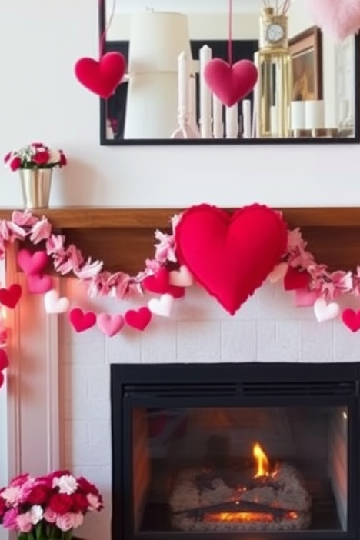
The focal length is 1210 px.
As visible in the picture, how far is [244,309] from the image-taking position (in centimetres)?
384

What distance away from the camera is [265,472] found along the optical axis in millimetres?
4037

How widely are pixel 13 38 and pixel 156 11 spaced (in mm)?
456

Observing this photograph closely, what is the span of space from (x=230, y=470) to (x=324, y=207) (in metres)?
0.98

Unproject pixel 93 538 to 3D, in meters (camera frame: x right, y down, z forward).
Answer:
(-0.28, 0.86, 3.90)

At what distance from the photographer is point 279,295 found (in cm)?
383

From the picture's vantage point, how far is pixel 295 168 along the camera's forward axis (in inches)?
149

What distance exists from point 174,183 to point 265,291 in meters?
0.45

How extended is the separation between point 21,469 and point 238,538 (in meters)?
0.74

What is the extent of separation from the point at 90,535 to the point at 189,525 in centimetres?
33

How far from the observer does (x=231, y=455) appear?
13.2 ft

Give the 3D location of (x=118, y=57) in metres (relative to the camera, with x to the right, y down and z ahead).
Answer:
(-0.19, -0.65, 3.70)

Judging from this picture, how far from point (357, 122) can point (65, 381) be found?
4.05 feet

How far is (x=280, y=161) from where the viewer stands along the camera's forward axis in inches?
149

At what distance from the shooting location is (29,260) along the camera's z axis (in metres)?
3.70

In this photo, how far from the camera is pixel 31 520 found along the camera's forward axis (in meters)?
3.64

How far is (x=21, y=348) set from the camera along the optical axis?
151 inches

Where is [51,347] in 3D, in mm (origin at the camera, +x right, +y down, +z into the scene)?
(-404, 244, 3839)
